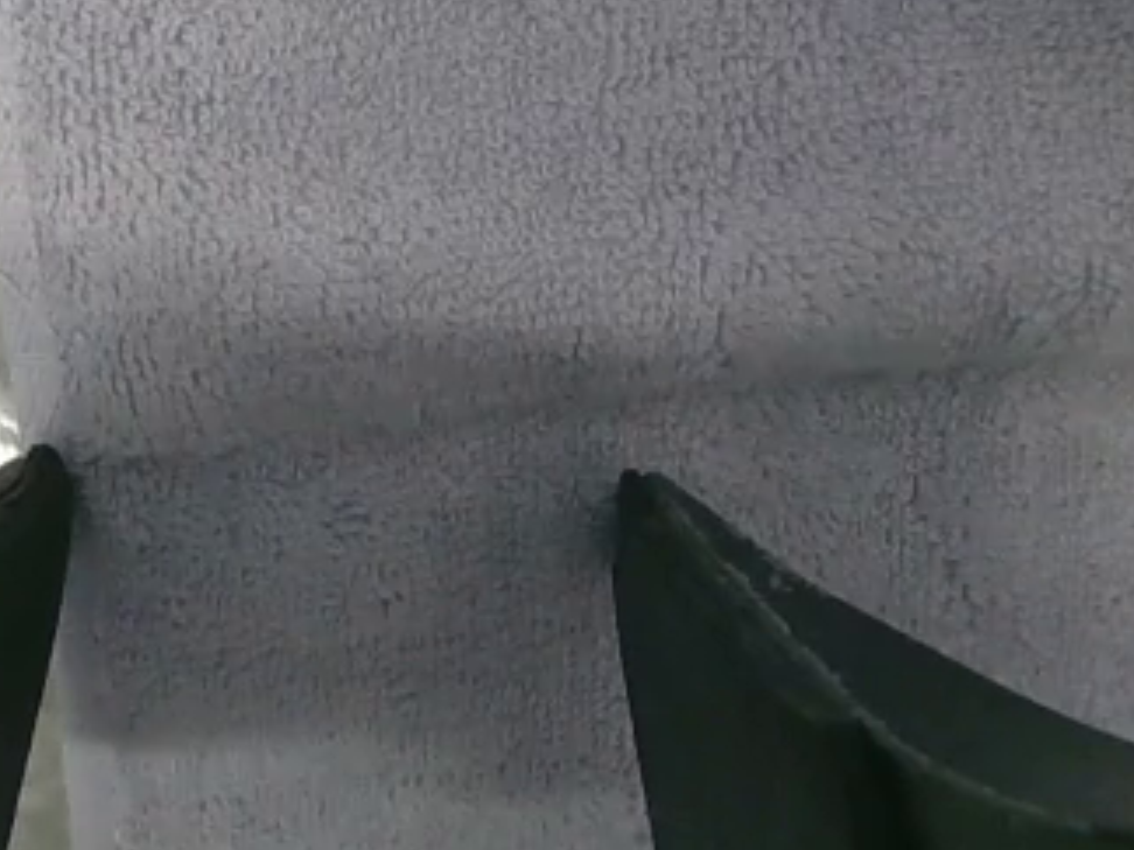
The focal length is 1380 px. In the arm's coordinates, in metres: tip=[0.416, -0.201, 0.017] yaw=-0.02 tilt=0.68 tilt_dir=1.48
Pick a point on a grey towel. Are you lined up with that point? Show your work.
Grey towel: pixel (820, 8)
Spot straight below the gripper: (336, 487)
Error right in the image ≈ 0.050 m
Error up in the image ≈ 0.053 m
Image right, in the arm's axes = (cos(yaw), sin(yaw)) = (cos(-0.02), sin(-0.02)) = (1.000, -0.020)
Image up, in the arm's axes = (-sin(yaw), cos(yaw)) = (0.020, 1.000)
Move = error right × image right + error up × image up = 0.050 × (1.000, -0.020) + 0.053 × (0.020, 1.000) = (0.051, 0.052) m
Goal = tip + move = (0.416, -0.201) + (0.051, 0.052) = (0.467, -0.149) m
Distance to move = √(0.051² + 0.052²) = 0.073 m
Lined up (within 0.02 m)? 0.073 ≥ 0.02, so no
